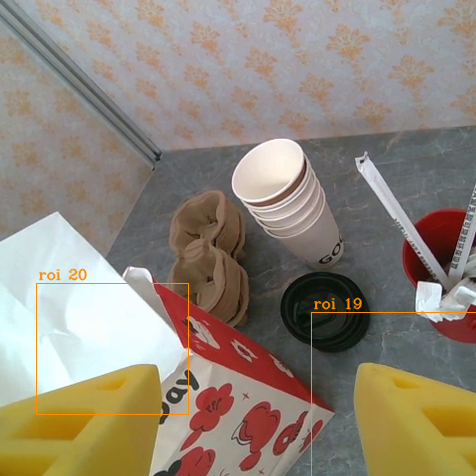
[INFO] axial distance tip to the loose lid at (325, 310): 30.1 cm.
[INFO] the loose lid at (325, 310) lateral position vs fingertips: Right by 8.1 cm.
